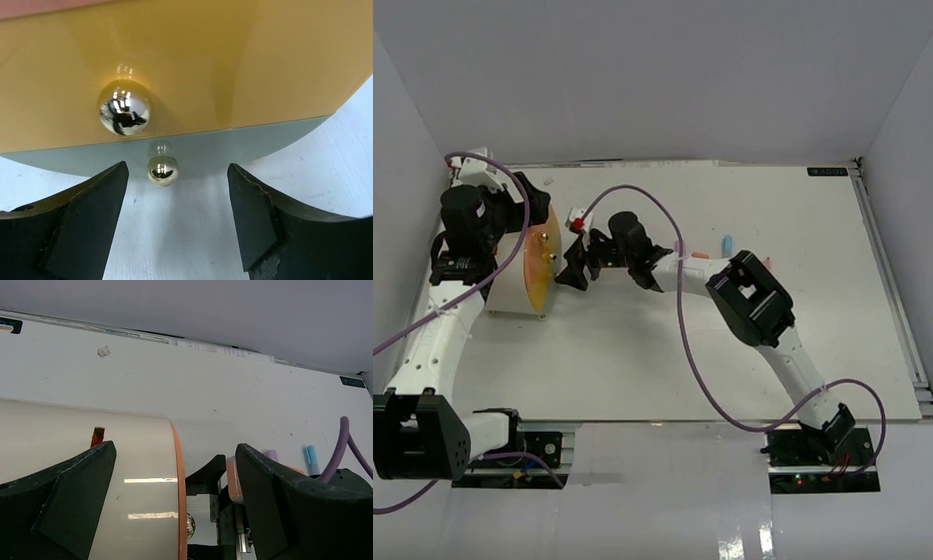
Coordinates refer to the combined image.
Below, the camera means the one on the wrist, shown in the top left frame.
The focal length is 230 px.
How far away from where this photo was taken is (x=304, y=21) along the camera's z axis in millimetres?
73

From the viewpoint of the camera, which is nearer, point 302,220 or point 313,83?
point 302,220

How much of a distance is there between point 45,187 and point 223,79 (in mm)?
221

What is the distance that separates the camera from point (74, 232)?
0.083 metres

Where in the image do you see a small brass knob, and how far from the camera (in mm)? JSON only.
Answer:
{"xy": [162, 170], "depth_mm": 150}

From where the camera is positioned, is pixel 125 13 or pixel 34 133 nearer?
pixel 125 13

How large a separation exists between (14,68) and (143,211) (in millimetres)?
157

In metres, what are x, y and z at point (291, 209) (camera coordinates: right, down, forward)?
(0.036, 0.022, 0.077)

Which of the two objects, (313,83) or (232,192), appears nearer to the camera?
(313,83)

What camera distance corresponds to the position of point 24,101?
3.76 inches

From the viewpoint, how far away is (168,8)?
0.066 meters

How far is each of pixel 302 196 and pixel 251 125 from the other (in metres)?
0.113

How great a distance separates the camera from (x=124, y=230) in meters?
0.202

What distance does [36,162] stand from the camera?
0.144 metres

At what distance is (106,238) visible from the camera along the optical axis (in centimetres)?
11.4

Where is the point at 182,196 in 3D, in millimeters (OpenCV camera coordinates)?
(-4, 48, 209)

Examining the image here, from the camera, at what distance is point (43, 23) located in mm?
66

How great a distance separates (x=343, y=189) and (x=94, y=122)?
206 millimetres
